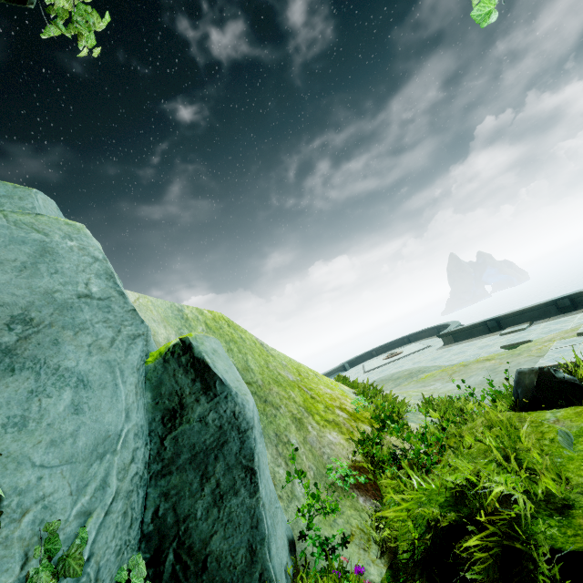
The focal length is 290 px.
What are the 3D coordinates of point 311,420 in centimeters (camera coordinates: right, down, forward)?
(36, 229, 517)

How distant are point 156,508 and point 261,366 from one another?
334cm

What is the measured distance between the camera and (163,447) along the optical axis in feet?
9.68

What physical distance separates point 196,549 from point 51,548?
1.23 m

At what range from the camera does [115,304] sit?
3158mm

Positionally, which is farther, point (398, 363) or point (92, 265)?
point (398, 363)

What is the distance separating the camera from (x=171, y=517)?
2721mm

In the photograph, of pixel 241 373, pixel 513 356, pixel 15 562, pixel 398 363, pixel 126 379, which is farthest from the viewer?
pixel 398 363

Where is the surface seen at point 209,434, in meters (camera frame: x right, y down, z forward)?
(-0.88, 1.52, 3.11)

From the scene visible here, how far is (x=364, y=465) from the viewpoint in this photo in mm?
4492

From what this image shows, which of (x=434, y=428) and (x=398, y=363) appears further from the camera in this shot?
(x=398, y=363)

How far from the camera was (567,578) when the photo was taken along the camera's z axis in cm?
187

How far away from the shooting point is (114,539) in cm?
232

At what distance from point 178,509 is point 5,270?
266 centimetres

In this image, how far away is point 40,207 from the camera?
3869 millimetres

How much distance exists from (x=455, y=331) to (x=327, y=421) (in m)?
18.2

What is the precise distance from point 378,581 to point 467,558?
1273 mm

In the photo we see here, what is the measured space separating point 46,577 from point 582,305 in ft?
68.8

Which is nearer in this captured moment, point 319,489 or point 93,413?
point 93,413

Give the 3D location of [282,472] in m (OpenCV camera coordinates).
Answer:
(-0.13, 2.66, 4.28)

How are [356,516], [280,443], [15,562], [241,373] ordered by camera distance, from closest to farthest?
1. [15,562]
2. [356,516]
3. [280,443]
4. [241,373]

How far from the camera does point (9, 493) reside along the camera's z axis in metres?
1.91

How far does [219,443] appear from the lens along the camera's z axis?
3.10 metres
